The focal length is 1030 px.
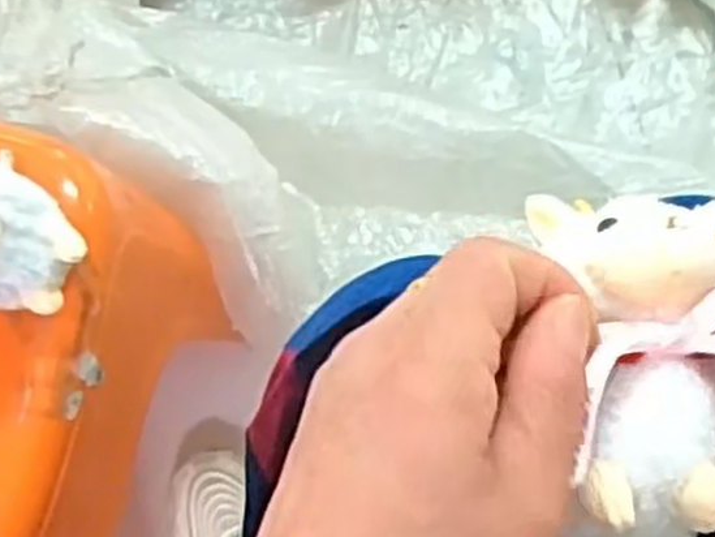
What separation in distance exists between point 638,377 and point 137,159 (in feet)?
1.367

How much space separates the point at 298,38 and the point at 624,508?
26.80 inches

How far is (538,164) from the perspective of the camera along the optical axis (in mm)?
673

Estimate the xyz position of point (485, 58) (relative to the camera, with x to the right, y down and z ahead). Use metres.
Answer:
(0.110, -0.181, 0.879)

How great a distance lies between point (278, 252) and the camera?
0.664 m

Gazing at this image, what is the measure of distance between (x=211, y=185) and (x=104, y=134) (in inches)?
2.78

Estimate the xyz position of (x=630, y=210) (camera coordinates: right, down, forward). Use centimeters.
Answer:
(8.6, -1.8, 31.8)

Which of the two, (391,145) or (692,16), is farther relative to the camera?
(692,16)

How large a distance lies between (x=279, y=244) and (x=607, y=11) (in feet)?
1.331

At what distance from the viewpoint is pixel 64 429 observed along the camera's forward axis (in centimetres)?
51.4

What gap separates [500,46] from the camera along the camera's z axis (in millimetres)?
881

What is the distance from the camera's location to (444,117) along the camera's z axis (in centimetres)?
68.7

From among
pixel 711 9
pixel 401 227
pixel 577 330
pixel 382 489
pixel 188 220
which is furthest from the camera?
pixel 711 9

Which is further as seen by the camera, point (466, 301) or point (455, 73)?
point (455, 73)

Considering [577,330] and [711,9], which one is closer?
[577,330]

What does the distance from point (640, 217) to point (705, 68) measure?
61.2 cm

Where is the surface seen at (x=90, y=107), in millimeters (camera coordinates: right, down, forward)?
(-163, -99, 643)

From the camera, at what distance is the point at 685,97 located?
85.9 cm

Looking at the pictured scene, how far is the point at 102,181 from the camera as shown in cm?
54.9

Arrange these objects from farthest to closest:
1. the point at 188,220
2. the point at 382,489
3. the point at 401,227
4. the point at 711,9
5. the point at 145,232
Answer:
the point at 711,9, the point at 401,227, the point at 188,220, the point at 145,232, the point at 382,489

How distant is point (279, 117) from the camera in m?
0.736

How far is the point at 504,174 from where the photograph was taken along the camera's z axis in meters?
0.685

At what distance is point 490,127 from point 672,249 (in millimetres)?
388
